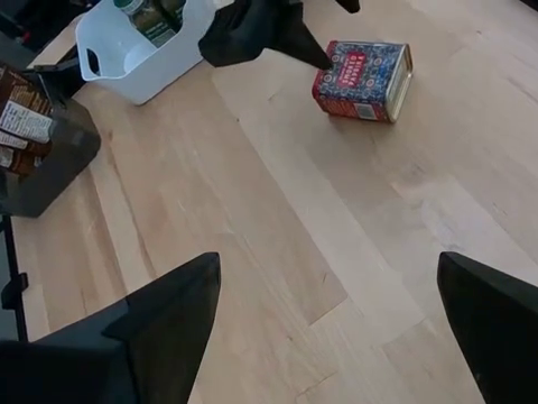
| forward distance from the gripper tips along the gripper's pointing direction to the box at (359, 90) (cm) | 26.0 |
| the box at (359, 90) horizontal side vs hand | right |
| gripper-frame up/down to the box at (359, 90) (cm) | up by 3.5 |
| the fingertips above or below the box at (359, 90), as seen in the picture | below |
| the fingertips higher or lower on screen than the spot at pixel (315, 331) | higher |
